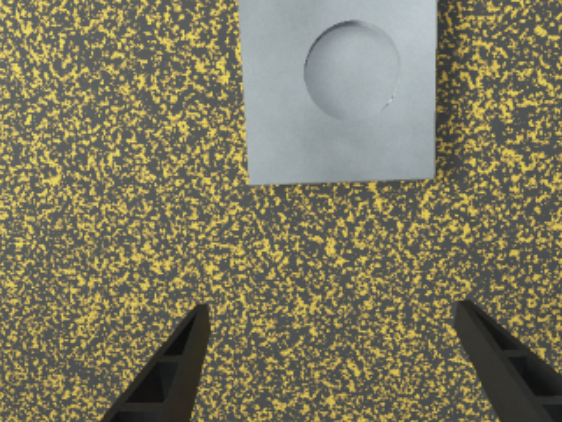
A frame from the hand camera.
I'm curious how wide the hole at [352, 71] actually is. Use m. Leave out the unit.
0.04
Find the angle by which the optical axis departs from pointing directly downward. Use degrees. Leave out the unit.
11
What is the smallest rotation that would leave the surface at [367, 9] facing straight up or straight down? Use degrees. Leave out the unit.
0
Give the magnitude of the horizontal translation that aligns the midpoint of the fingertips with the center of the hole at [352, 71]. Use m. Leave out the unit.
0.07
